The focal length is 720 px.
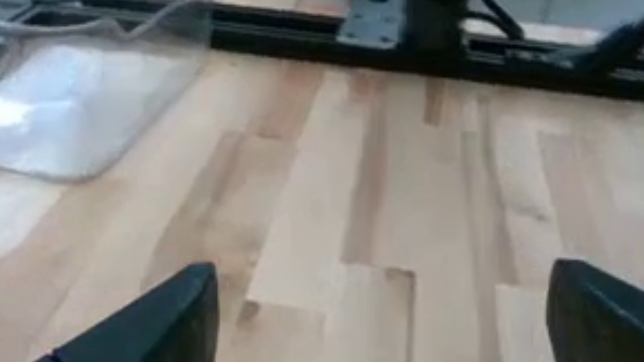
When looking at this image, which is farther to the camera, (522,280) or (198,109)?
(198,109)

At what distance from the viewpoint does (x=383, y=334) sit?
0.359 metres

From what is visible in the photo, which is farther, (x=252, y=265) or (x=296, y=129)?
(x=296, y=129)

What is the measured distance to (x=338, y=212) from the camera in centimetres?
44.6

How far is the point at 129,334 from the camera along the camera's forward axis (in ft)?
0.264

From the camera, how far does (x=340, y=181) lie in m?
0.477

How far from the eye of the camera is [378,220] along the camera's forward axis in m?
0.442

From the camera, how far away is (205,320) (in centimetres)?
9.7

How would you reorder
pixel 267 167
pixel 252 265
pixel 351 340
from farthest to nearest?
pixel 267 167
pixel 252 265
pixel 351 340

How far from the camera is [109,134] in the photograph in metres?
0.461

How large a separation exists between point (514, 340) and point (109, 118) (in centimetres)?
27.6

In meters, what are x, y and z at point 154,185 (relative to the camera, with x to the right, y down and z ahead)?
(-0.106, 0.003, 0.456)

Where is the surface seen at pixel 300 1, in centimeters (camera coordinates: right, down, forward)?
(-2.2, -18.7, 74.5)

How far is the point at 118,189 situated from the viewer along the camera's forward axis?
451mm

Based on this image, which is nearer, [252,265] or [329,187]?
[252,265]

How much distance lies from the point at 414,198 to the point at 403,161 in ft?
0.158

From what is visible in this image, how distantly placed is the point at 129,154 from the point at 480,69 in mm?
312

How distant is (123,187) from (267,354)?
16.8 centimetres

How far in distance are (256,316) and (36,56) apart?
0.648ft

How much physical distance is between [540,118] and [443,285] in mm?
236

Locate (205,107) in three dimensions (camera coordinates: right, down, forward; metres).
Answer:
(-0.089, -0.056, 0.551)

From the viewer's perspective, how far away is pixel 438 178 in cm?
48.8

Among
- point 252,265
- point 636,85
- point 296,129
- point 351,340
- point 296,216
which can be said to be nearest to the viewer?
point 351,340
